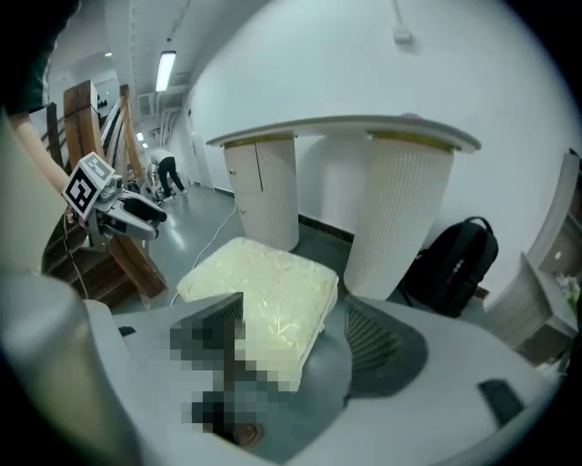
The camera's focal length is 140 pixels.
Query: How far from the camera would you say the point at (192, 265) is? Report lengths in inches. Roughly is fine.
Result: 33 inches
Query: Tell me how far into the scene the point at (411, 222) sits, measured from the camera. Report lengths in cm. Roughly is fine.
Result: 28 centimetres
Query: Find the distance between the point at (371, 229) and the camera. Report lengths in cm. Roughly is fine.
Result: 38 centimetres
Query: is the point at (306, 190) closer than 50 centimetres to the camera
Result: no
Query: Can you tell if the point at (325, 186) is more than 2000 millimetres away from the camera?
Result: no
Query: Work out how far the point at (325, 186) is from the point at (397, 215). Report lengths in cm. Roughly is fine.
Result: 60 centimetres
